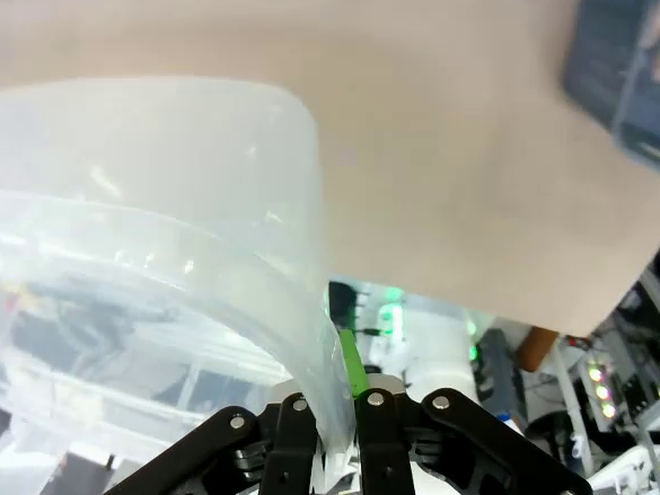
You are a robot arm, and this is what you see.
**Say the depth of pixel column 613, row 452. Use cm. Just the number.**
139.7

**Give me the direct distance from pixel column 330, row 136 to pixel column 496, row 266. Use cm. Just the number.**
25.7

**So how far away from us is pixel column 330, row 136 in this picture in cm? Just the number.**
39.4

